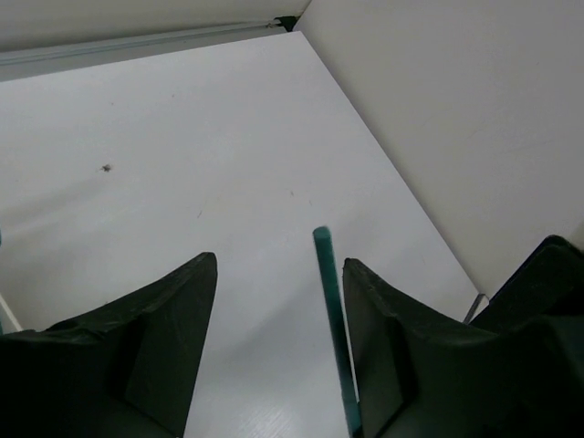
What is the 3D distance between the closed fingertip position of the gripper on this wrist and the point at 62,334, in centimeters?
9.3

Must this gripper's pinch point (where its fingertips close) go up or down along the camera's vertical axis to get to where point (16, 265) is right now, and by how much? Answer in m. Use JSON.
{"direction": "down", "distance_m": 0.029}

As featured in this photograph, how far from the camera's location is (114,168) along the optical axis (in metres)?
0.46

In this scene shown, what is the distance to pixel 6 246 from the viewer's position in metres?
0.37

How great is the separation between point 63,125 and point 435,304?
0.68 metres

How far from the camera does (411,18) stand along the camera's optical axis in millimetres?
635

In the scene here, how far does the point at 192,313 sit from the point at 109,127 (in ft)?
1.45

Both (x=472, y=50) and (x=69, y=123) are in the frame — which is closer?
(x=69, y=123)

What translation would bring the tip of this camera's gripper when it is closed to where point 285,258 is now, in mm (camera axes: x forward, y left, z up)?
(397, 5, -39)

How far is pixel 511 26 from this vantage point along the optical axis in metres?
0.55

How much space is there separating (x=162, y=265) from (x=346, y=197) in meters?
0.35

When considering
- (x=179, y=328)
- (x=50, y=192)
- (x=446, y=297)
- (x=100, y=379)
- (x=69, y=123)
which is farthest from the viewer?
(x=446, y=297)

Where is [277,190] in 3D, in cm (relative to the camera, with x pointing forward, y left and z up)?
(58.6, 2.3, 5.2)

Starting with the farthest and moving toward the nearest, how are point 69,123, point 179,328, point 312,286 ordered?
point 312,286 > point 69,123 > point 179,328

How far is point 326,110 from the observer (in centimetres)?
72.4

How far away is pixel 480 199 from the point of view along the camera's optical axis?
696 millimetres

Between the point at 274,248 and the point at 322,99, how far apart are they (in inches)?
14.01

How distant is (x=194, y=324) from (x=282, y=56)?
27.49 inches

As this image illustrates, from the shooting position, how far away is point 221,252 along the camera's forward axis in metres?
0.49

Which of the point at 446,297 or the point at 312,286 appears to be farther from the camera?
the point at 446,297

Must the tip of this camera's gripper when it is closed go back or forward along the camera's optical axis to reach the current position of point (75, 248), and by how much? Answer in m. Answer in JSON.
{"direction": "forward", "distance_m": 0.252}

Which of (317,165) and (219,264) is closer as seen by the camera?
(219,264)

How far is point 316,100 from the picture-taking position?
71.8 cm

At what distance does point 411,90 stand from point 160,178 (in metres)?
0.50

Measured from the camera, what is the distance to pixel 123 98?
0.50 metres

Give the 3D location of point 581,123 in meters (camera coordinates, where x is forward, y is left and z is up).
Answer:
(0.543, -0.444, 0.151)

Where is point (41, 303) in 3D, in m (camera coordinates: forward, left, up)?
(0.367, 0.259, -0.084)
